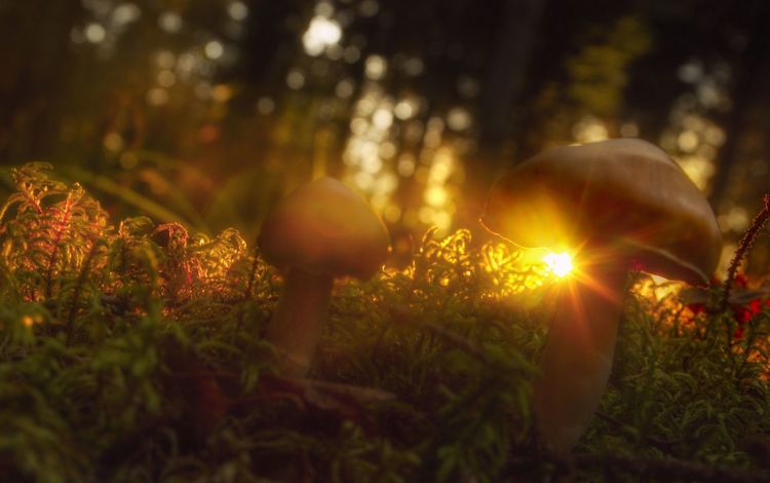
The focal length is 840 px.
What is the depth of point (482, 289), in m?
0.234
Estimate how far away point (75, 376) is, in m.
0.190
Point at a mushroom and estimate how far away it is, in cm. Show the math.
Location: (605, 247)
Edges: (552, 450), (626, 139)
Apparent size = √((626 - 552)² + (450 - 139)²) = 320 px
Actual size ≈ 8.0 cm
Distance = focal length × actual size / apparent size = 840 × 8.0 / 320 = 21.0 cm
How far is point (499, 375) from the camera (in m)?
0.187
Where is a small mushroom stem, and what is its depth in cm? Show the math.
Location: (577, 358)
Edges: (552, 450), (602, 271)
Apparent size = √((602 - 552)² + (450 - 271)²) = 186 px
Actual size ≈ 4.8 cm
Distance = focal length × actual size / apparent size = 840 × 4.8 / 186 = 21.7 cm
